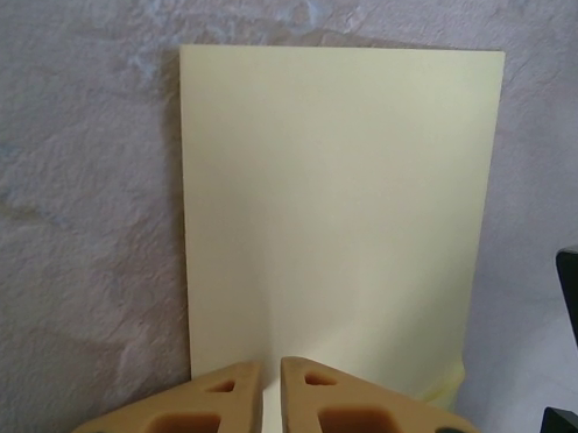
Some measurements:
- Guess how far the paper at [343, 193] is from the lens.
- Around 9.7 cm
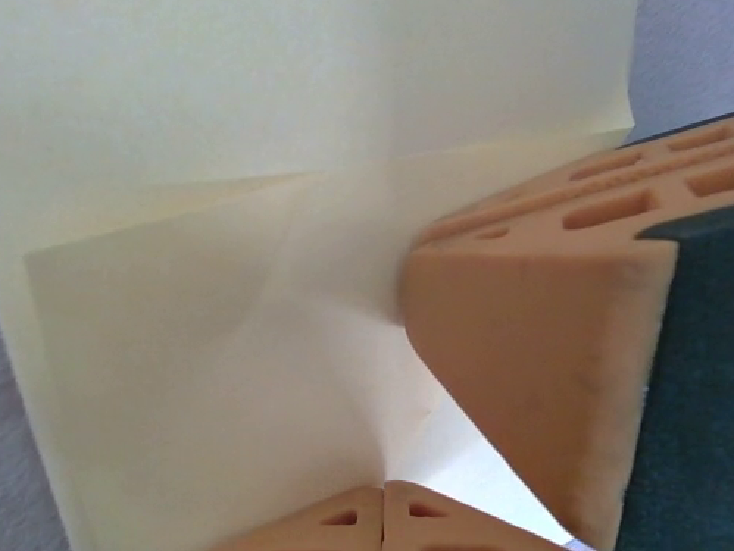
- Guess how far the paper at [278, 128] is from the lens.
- Around 6.8 cm
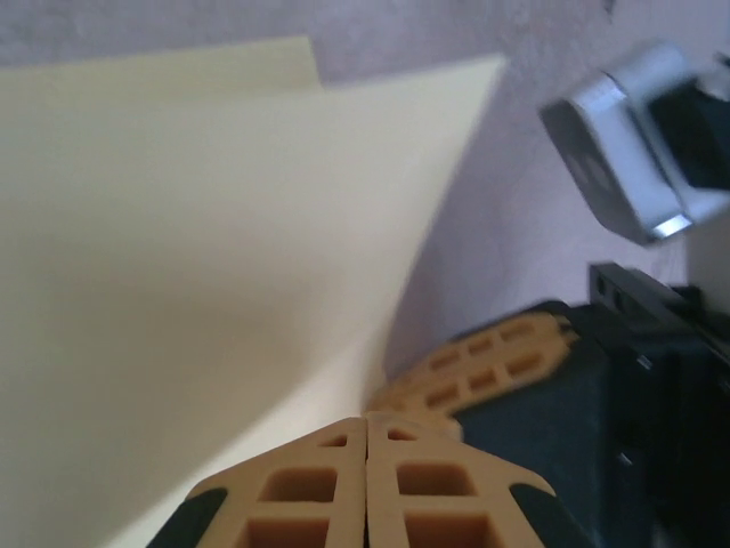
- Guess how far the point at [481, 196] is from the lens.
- Around 16.9 cm
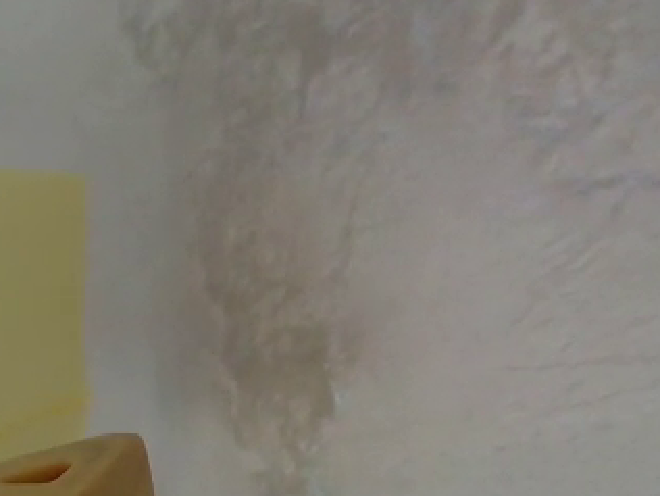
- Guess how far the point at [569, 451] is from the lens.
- Around 24.7 cm
